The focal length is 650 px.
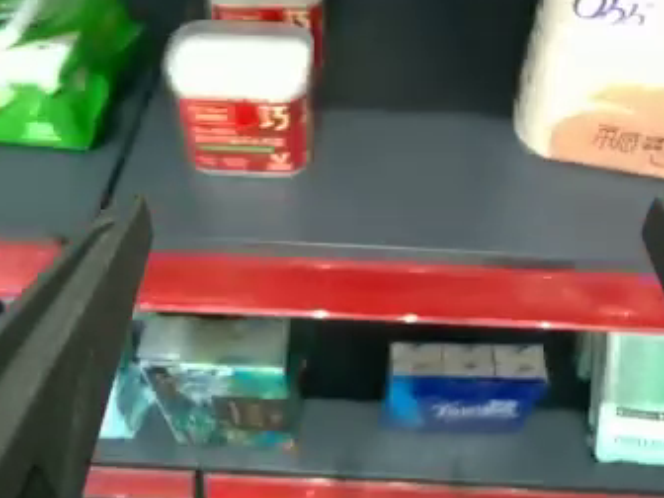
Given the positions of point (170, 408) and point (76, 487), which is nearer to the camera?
point (76, 487)

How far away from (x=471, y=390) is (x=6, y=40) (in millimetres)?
515

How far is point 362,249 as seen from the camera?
0.402 m

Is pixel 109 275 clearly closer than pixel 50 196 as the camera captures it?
Yes

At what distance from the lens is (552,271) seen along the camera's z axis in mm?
394

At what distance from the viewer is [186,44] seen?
39.8 centimetres

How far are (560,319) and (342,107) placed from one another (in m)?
0.222

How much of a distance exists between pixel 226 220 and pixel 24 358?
1.101 feet

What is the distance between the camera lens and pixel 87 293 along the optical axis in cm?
9.8

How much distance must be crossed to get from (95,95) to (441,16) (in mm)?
300

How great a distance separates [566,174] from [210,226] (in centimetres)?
24.5

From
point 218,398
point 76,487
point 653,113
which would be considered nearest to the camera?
point 76,487

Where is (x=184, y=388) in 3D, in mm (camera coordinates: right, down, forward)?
(-144, 138, 635)

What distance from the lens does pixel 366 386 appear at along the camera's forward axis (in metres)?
0.780

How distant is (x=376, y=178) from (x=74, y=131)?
8.34 inches

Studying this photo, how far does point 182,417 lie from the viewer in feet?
2.304

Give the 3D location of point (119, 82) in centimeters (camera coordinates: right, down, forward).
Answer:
(-16.8, -13.2, 51.1)

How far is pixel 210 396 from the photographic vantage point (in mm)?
645

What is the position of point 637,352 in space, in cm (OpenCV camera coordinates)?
(34.7, 11.9, 71.3)

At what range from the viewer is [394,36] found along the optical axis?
54.4 centimetres

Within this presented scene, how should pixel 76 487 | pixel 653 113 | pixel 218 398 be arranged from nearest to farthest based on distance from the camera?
pixel 76 487 → pixel 653 113 → pixel 218 398

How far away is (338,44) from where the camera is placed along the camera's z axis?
539mm
